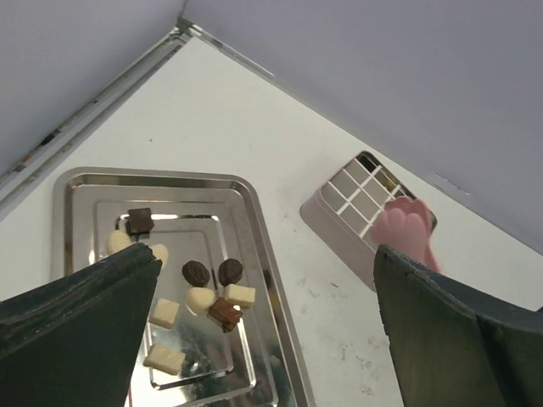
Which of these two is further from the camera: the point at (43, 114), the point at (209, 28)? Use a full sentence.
Looking at the point at (43, 114) and the point at (209, 28), the one further back is the point at (209, 28).
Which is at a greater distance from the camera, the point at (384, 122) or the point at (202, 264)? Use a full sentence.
Of the point at (384, 122) and the point at (202, 264), the one sitting further away is the point at (384, 122).
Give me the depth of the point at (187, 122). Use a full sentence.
The distance from the camera to the point at (187, 122) is 57.2 cm.
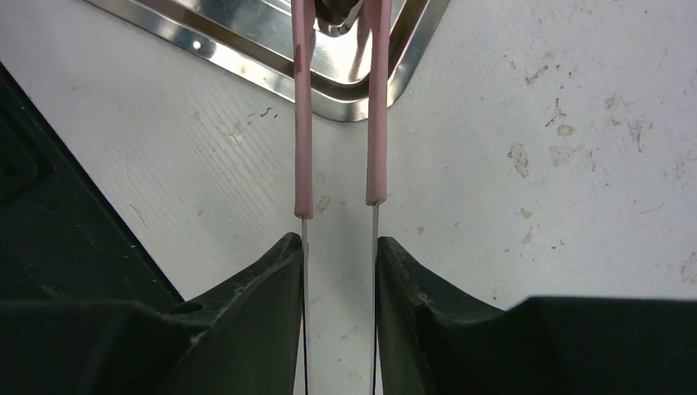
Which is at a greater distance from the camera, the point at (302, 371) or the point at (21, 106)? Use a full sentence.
Of the point at (302, 371) and the point at (21, 106), the one sitting further away is the point at (302, 371).
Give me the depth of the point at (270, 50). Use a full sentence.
The distance from the camera to the point at (270, 50) is 19.5 cm.
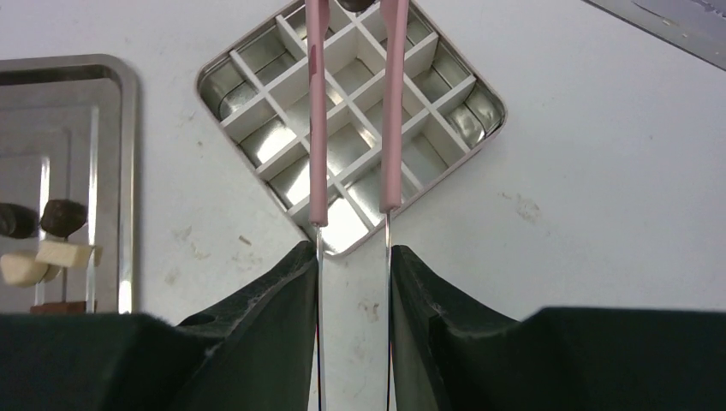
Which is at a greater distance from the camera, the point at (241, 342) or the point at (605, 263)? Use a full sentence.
Of the point at (241, 342) and the point at (605, 263), the one sitting further away is the point at (605, 263).
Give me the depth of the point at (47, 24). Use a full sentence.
The distance from the camera to the point at (47, 24) is 35.4 cm.
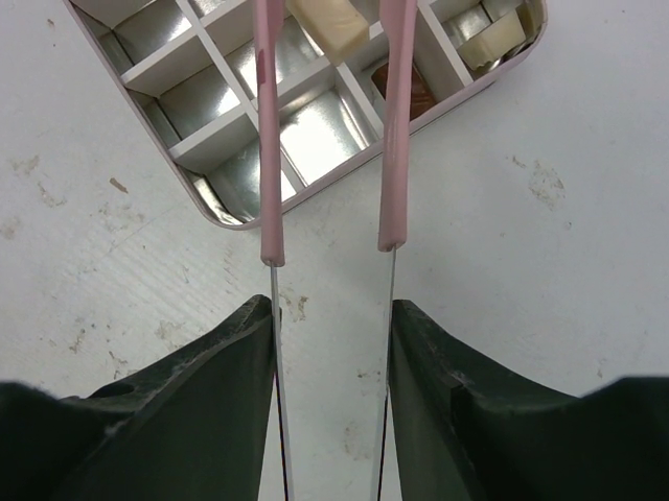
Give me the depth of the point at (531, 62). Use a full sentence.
The distance from the camera to the point at (531, 62) is 25.5 cm.
